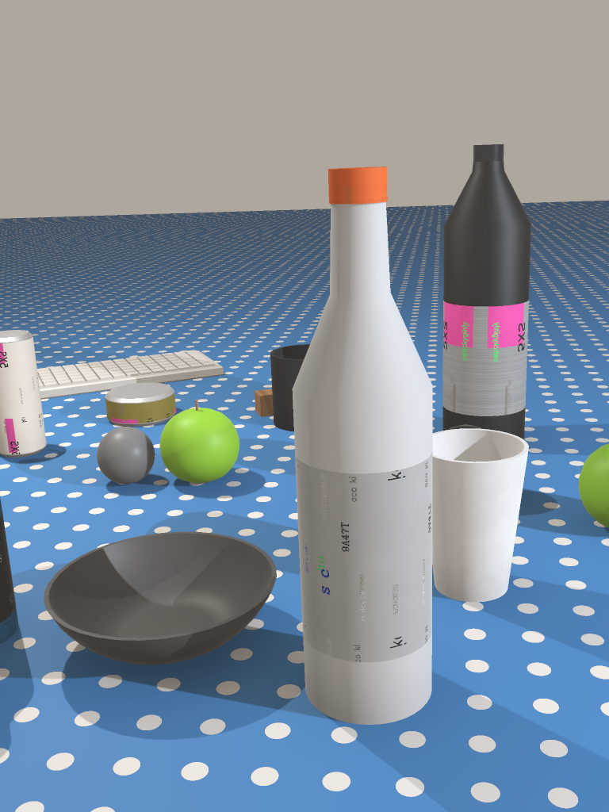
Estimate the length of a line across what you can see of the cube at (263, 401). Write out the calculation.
True span ~ 3.1 cm
Edge pixels: (263, 390), (264, 415)
Apparent span = sqrt((264 - 263)**2 + (415 - 390)**2) = 25 px
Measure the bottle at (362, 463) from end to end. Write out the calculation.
True span ~ 30.2 cm
Edge pixels: (362, 167), (362, 724)
Apparent span = 724 - 167 = 557 px
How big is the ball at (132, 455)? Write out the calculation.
True span ~ 5.5 cm
Edge pixels: (97, 455), (155, 455)
Apparent span = 155 - 97 = 58 px
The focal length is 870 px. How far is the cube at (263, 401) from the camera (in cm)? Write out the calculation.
Distance = focal length * true span / apparent span = 870 * 3.1 / 25 = 107.9 cm
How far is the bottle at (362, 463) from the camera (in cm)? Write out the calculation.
Distance = focal length * true span / apparent span = 870 * 30.2 / 557 = 47.2 cm
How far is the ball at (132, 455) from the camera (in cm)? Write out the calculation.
Distance = focal length * true span / apparent span = 870 * 5.5 / 58 = 82.5 cm
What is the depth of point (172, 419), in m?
0.853
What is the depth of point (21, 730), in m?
0.497
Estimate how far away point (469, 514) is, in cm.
59.3
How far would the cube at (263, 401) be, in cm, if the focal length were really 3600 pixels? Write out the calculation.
Distance = focal length * true span / apparent span = 3600 * 3.1 / 25 = 446.4 cm
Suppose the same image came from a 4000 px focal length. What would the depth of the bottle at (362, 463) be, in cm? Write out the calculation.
Distance = focal length * true span / apparent span = 4000 * 30.2 / 557 = 216.9 cm
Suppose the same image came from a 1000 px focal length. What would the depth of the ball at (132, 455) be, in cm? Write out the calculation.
Distance = focal length * true span / apparent span = 1000 * 5.5 / 58 = 94.8 cm
